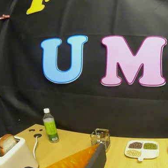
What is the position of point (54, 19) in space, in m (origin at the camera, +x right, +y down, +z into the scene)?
(-0.242, -0.479, 0.890)

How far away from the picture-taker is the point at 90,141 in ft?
2.428

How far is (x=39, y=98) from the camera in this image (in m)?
0.980

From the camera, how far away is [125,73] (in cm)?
76.1

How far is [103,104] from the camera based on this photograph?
82.5cm

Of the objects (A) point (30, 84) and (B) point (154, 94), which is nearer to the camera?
(B) point (154, 94)

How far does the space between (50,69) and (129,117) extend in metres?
0.593

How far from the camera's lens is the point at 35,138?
806mm

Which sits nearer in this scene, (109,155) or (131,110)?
(109,155)

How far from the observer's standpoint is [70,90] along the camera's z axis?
0.889 m

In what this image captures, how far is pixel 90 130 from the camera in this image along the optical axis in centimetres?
87.7

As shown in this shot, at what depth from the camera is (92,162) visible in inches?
4.23

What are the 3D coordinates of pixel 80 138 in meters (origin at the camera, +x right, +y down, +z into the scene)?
(-0.044, 0.348, 0.776)

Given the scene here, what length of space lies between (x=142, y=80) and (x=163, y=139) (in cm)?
39.4

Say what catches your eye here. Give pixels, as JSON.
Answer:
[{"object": "slice", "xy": [6, 143]}, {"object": "toaster", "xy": [10, 163]}]

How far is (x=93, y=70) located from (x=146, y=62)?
0.300 metres

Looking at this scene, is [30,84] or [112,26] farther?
[30,84]

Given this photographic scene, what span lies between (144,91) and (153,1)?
639 millimetres
